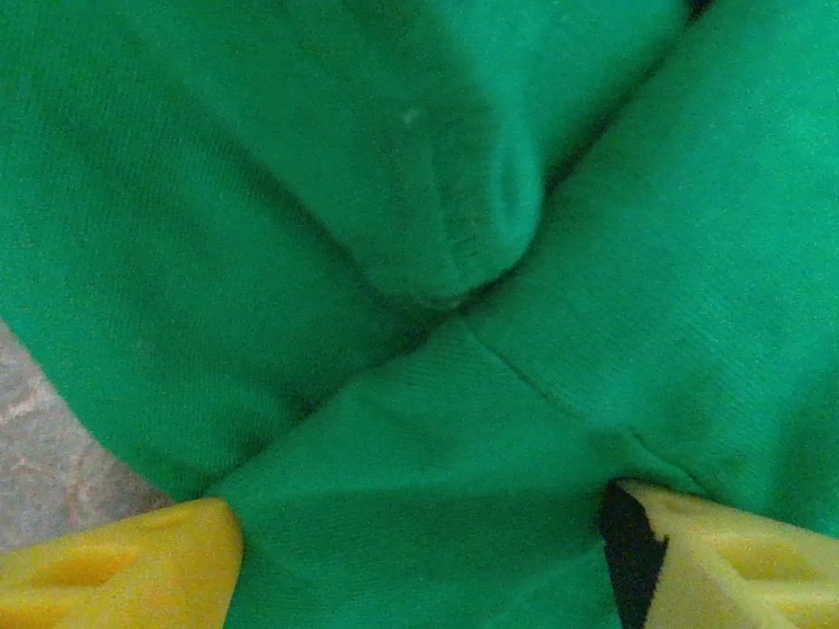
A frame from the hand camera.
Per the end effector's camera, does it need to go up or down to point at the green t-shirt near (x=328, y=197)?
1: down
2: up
2

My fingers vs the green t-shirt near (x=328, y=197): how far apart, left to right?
1.3cm left.

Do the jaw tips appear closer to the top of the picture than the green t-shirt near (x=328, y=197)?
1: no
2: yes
1

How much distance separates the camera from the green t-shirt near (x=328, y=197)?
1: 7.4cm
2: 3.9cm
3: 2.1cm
1

